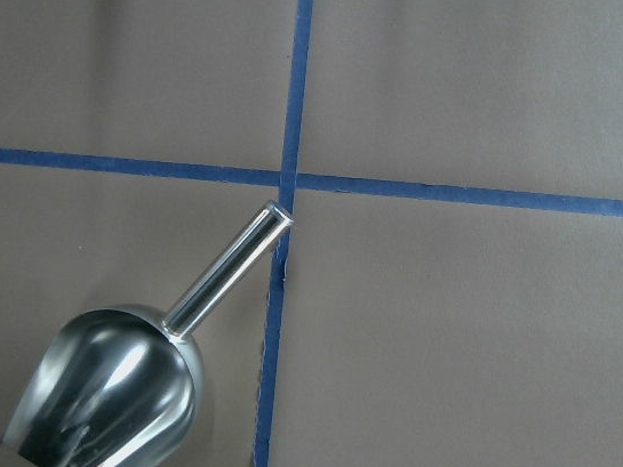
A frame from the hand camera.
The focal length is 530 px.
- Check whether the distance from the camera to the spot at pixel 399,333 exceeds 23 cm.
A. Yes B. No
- A
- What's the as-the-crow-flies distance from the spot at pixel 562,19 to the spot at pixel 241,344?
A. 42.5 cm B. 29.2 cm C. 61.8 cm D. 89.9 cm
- B
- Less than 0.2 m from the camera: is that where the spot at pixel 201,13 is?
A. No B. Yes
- A
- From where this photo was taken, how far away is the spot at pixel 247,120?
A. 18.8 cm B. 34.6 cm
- B
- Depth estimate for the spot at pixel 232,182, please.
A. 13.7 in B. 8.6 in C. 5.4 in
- A
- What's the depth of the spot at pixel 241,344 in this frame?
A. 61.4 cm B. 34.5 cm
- B
